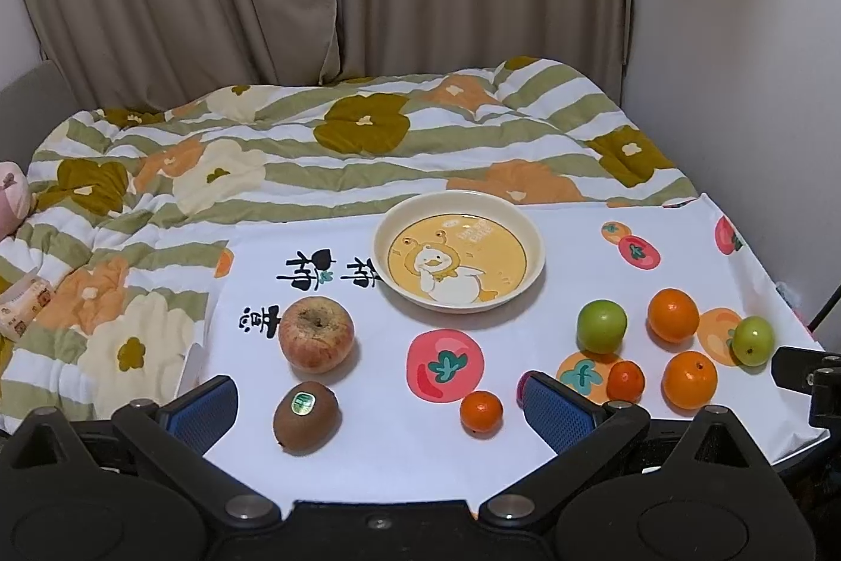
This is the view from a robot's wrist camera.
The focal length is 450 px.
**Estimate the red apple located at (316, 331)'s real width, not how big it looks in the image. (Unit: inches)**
2.7 inches

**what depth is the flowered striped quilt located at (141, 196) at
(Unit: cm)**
101.3 centimetres

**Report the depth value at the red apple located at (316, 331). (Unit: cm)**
38.9 centimetres

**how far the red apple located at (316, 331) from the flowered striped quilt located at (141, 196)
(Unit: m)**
0.874 metres

